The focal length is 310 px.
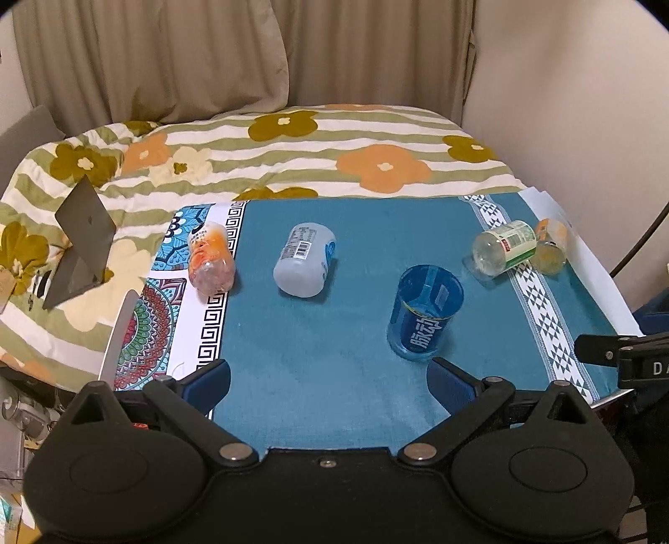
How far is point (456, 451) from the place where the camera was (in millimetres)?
61

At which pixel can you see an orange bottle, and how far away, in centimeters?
(209, 264), 34.3 centimeters

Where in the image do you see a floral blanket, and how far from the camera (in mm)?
(335, 147), 979 mm

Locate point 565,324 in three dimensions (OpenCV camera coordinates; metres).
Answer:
(0.337, 0.051, 0.352)

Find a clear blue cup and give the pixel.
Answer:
(425, 313)

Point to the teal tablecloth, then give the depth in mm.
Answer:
[356,234], 453 mm

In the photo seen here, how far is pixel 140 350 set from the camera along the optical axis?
12.71 inches

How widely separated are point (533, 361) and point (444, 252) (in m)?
0.202

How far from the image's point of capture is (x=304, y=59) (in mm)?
1172

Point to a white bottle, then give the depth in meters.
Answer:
(304,260), 0.341 meters

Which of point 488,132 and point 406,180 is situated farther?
point 488,132

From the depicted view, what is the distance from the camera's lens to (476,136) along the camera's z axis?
127.8 cm

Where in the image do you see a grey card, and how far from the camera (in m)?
[82, 247], 0.557 m

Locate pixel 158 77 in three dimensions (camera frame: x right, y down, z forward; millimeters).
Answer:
(-832, -1030, 1077)

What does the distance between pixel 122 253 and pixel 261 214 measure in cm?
49.0

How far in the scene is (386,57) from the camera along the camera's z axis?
119.1cm

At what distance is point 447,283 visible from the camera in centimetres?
30.3

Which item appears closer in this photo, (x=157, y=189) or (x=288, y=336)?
(x=288, y=336)

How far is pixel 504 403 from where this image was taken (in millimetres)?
79

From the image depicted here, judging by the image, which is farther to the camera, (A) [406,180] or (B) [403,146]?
(B) [403,146]

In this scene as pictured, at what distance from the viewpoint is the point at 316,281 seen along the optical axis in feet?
1.157

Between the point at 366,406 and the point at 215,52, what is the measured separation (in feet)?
4.819

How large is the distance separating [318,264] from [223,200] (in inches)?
23.89
